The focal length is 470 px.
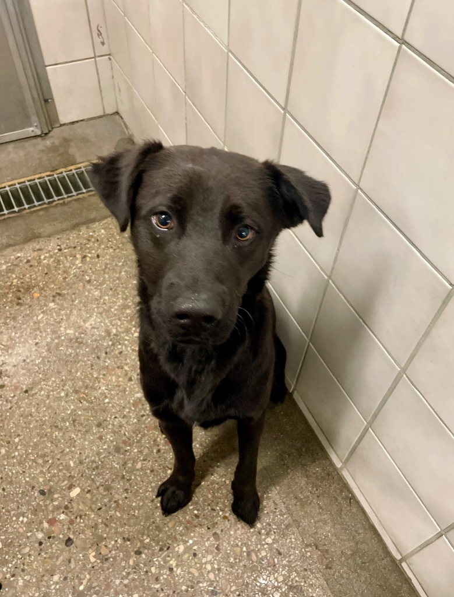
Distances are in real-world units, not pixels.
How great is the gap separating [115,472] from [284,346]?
67 centimetres

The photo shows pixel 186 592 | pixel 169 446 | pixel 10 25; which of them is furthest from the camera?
pixel 10 25

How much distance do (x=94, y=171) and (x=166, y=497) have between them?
3.02ft

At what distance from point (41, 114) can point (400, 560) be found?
7.86 feet

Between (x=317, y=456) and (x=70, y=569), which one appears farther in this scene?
(x=317, y=456)

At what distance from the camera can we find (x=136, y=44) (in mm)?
1910

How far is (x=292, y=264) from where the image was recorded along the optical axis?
4.47ft

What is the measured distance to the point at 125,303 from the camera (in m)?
1.81

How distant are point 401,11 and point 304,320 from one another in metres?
0.84

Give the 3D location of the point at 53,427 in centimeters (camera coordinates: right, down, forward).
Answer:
(-56, 42, 150)

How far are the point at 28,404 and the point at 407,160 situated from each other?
1.36 m

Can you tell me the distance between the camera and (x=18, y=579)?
1.24 m

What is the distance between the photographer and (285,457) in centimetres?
149

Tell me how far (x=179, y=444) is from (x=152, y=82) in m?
1.46

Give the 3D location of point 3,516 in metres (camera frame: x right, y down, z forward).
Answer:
(-0.64, 0.63, 1.34)

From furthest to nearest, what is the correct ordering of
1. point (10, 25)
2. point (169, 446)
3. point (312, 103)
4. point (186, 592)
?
1. point (10, 25)
2. point (169, 446)
3. point (186, 592)
4. point (312, 103)

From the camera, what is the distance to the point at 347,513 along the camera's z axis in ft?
4.57

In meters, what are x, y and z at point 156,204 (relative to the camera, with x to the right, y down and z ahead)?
(-0.13, -0.17, 0.85)

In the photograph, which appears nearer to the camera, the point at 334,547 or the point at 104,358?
the point at 334,547

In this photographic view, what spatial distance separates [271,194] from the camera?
919mm

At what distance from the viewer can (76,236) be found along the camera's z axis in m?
2.01

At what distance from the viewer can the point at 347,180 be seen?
991 mm
